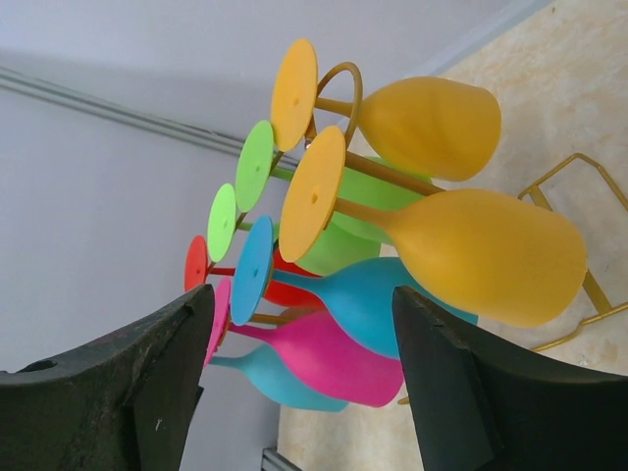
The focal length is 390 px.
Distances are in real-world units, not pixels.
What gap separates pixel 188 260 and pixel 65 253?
1.613 ft

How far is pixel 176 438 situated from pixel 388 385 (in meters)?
0.254

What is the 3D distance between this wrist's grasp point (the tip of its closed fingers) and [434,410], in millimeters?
65

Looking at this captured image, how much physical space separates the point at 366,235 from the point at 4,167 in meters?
0.771

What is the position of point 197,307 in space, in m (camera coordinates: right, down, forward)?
(-0.037, 0.022, 0.123)

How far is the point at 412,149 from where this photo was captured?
0.959 ft

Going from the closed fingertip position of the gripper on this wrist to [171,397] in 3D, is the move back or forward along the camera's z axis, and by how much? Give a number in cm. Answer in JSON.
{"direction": "back", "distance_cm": 5.0}

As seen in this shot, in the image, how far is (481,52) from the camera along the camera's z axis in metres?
0.563

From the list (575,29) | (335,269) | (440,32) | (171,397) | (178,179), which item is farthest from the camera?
(178,179)

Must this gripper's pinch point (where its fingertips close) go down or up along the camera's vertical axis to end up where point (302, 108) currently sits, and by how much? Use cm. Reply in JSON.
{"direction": "up", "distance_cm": 10.7}

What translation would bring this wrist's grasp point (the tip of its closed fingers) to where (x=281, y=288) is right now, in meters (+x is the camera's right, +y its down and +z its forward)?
(-0.034, 0.038, 0.298)

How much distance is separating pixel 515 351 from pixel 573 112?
1.515 feet

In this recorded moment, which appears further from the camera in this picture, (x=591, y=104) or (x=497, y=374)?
(x=591, y=104)

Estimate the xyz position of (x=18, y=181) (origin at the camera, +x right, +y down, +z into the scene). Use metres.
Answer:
(-0.584, -0.114, 0.750)

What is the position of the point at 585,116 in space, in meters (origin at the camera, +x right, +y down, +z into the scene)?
(0.300, -0.135, 0.419)

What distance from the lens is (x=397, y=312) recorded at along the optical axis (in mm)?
137

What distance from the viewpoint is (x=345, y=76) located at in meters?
0.725

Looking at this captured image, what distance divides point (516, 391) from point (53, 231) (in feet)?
2.954

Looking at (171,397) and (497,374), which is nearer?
(497,374)

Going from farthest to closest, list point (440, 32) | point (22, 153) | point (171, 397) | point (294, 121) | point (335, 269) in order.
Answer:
point (22, 153), point (440, 32), point (335, 269), point (294, 121), point (171, 397)

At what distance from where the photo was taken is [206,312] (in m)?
0.134

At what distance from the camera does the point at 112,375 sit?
0.071m

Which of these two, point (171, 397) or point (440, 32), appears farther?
point (440, 32)

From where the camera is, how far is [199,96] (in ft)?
2.668

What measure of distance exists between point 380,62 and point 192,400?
690 mm

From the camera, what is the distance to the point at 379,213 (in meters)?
0.221

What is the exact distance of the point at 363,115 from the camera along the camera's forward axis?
0.289m
